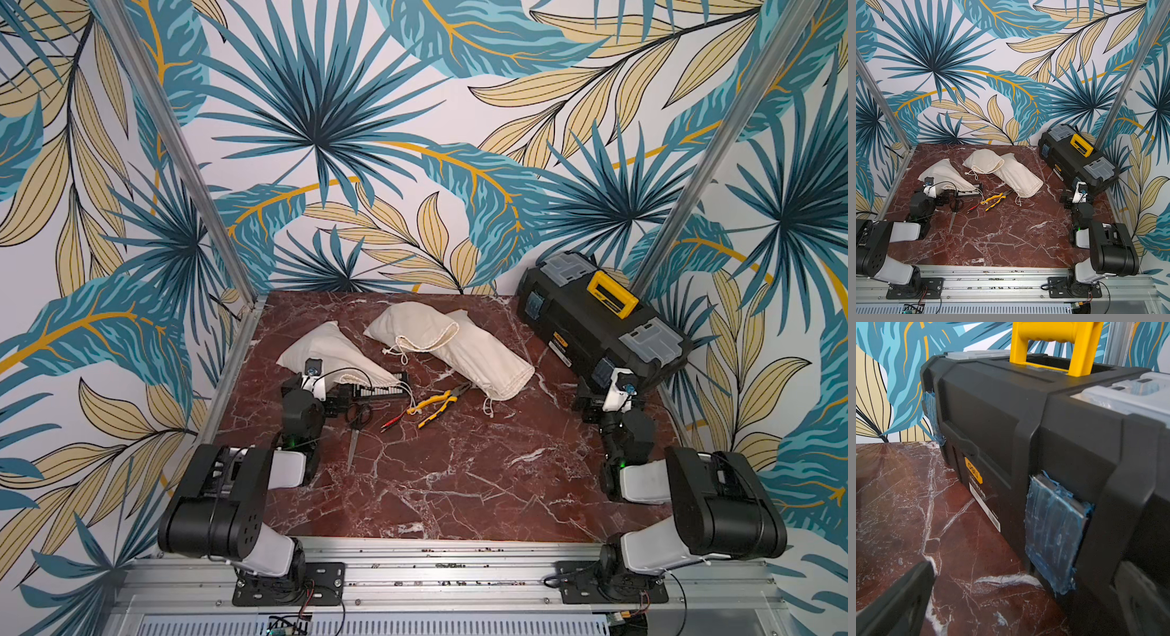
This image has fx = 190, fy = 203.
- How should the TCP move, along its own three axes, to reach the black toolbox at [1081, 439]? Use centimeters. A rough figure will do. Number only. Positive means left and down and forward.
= -3, -5, 4
